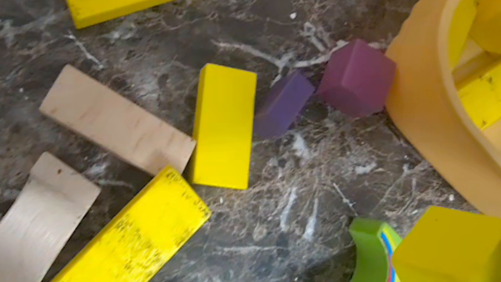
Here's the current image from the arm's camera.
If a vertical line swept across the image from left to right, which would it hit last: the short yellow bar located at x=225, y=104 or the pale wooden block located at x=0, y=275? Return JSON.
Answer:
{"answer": "the short yellow bar"}
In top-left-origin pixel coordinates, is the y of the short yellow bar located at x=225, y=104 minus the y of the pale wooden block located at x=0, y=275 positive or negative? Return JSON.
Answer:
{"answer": "negative"}
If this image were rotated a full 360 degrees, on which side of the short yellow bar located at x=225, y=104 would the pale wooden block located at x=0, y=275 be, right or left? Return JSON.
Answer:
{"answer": "left"}
